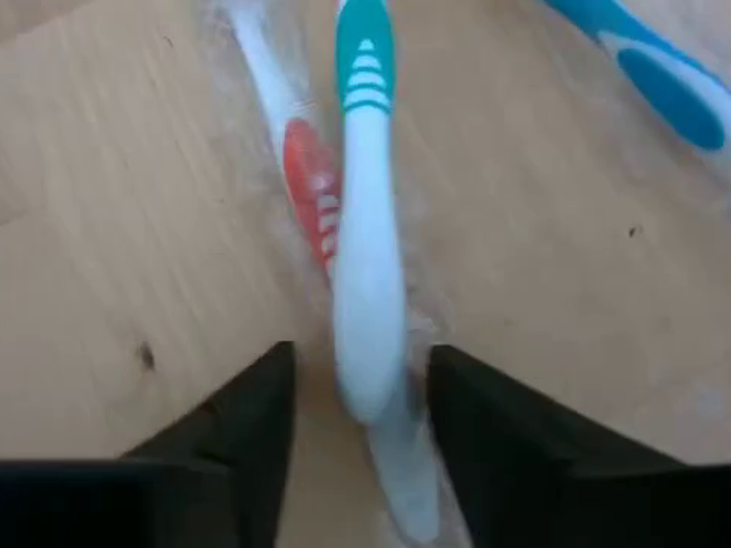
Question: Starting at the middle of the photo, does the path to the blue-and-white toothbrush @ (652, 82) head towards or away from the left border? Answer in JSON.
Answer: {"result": "away from"}

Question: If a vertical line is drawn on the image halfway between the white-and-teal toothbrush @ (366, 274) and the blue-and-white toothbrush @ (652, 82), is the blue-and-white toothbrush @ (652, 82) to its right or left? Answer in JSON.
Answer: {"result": "right"}

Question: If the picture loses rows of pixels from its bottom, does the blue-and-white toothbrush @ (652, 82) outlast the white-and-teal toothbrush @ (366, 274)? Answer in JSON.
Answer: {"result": "yes"}

